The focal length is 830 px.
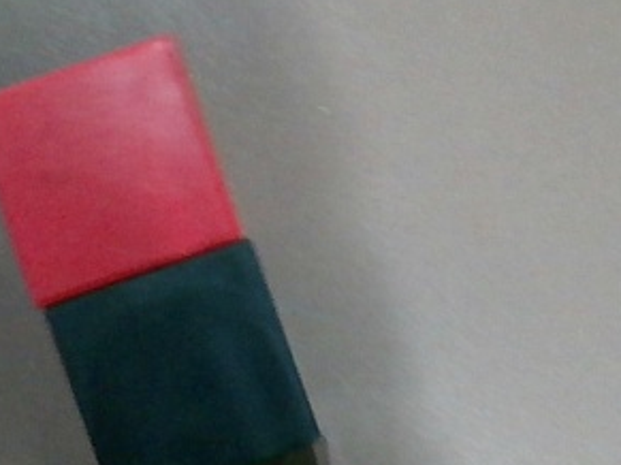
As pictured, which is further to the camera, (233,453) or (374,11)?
(374,11)

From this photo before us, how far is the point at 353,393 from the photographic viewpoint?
168 mm

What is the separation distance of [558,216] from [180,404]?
0.302ft

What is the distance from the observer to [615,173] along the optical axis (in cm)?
17.8

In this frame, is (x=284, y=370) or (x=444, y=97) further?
(x=444, y=97)

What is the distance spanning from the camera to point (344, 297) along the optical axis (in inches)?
6.70

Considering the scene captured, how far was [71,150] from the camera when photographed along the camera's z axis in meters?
0.132

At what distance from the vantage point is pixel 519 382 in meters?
0.171

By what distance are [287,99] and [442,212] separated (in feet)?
0.131

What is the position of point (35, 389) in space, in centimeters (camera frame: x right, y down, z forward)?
(-5.5, 3.1, 16.3)

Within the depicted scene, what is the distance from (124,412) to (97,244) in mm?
27

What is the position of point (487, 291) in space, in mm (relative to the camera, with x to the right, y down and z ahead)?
(37, 13, 173)

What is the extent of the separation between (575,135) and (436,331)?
2.04 inches

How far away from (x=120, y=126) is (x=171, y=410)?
0.046 metres

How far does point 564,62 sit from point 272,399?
0.100 m

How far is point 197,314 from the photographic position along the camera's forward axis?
0.432ft

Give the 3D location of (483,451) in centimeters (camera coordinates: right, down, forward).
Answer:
(3.6, 4.6, 16.9)

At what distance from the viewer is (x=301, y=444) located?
13.2cm

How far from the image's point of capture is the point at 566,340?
0.567 ft

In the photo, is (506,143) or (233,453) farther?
(506,143)

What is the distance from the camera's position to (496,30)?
7.09 inches
